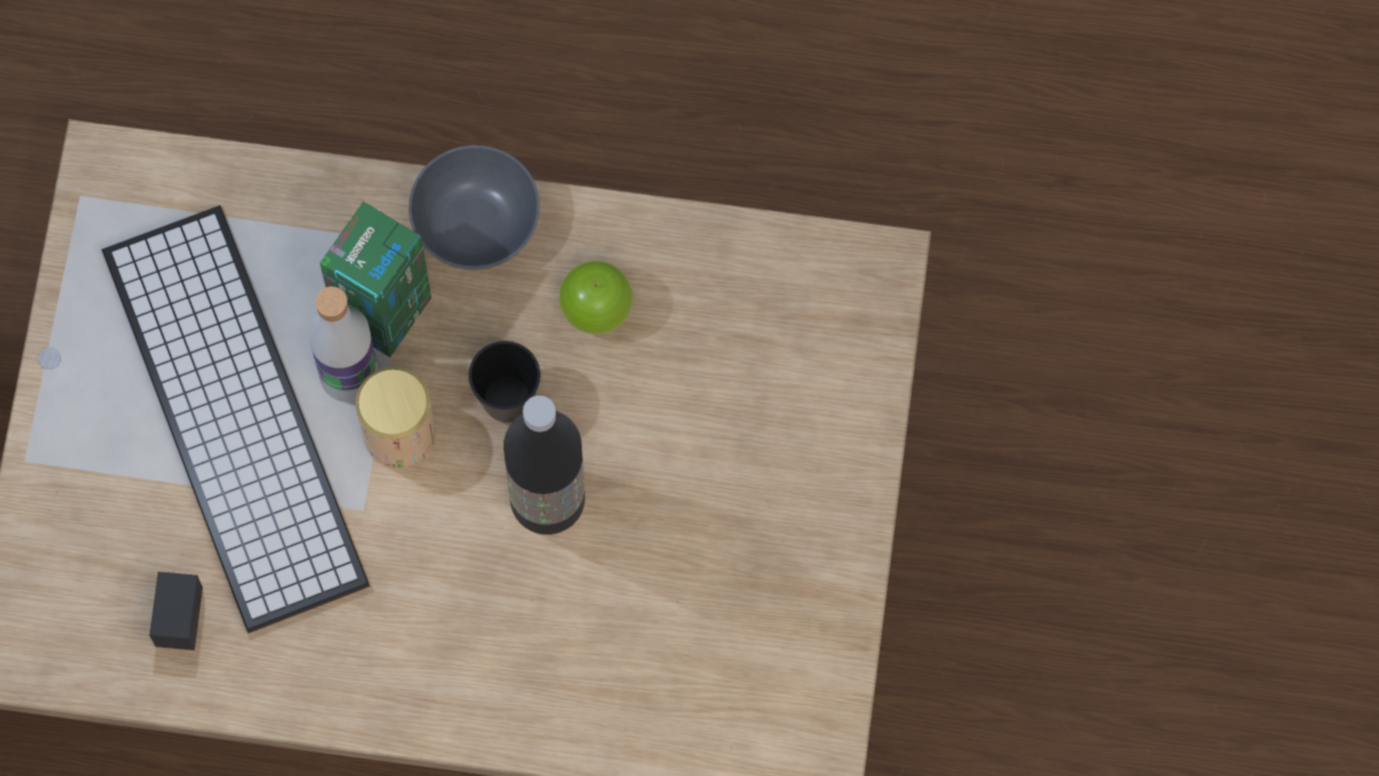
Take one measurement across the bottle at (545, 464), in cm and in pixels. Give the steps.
True size ≈ 7.4 cm
Edges: (505, 468), (582, 462)
Size in the image = sqrt((582 - 505)^2 + (468 - 462)^2) = 77 px
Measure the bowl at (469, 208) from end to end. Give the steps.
True size ≈ 13.3 cm
Edges: (409, 208), (539, 208)
Size in the image = 539 - 409 = 130 px
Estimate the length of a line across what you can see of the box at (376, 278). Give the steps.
True size ≈ 9.6 cm
Edges: (356, 308), (410, 230)
Size in the image = sqrt((410 - 356)^2 + (308 - 230)^2) = 95 px
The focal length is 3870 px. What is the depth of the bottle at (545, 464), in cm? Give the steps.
Distance from the camera = focal length * true size / size in the image = 3870 * 7.4 / 77 = 371.9 cm
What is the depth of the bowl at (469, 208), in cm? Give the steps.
Distance from the camera = focal length * true size / size in the image = 3870 * 13.3 / 130 = 395.9 cm
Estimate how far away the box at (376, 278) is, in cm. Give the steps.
Distance from the camera = focal length * true size / size in the image = 3870 * 9.6 / 95 = 391.1 cm
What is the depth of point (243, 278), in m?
3.95
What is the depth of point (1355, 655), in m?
4.74
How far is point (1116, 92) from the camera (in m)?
4.96
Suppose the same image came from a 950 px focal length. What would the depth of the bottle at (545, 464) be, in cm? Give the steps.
Distance from the camera = focal length * true size / size in the image = 950 * 7.4 / 77 = 91.3 cm
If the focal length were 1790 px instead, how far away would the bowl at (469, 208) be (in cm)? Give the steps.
Distance from the camera = focal length * true size / size in the image = 1790 * 13.3 / 130 = 183.1 cm
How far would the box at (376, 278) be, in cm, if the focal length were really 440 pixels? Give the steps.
Distance from the camera = focal length * true size / size in the image = 440 * 9.6 / 95 = 44.5 cm
